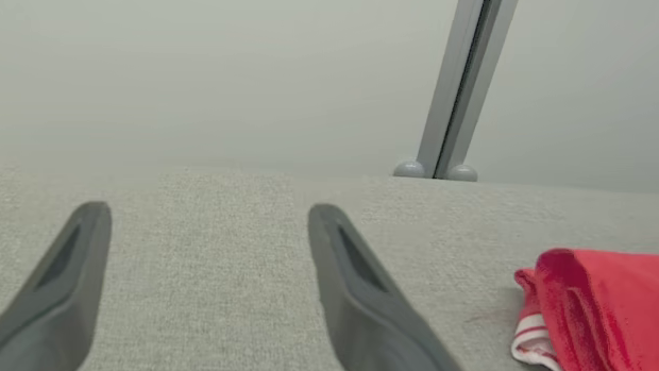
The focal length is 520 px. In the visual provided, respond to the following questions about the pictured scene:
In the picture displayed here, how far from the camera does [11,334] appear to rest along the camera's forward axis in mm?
64

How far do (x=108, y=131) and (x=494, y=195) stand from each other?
19.29 inches

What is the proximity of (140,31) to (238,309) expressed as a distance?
0.474 meters

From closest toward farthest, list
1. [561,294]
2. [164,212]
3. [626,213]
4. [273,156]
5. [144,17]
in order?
[561,294] → [164,212] → [626,213] → [144,17] → [273,156]

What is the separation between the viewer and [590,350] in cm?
23.6

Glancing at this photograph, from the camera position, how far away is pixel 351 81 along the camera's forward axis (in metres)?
0.680

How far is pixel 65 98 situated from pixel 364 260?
659 millimetres

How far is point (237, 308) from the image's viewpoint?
0.834 feet

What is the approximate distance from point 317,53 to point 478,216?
1.147 feet

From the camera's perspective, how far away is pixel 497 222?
0.375 metres

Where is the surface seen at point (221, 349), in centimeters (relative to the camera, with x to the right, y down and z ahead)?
(-4.7, 7.3, 22.9)

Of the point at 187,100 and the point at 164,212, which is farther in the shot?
the point at 187,100

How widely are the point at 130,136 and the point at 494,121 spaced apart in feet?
1.598

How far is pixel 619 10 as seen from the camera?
682 mm

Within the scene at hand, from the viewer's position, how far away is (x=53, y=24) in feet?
1.935

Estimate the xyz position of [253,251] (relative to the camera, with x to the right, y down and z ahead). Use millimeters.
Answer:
(-43, 38, 301)

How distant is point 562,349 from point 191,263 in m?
0.178

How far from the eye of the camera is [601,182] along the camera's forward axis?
80.5 centimetres

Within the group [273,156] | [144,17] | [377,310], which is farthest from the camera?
[273,156]

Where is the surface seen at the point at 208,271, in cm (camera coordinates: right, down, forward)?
(-6.4, 4.6, 27.6)

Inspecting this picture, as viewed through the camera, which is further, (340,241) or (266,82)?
(266,82)

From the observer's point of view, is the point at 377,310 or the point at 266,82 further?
the point at 266,82

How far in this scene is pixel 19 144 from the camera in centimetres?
65.8
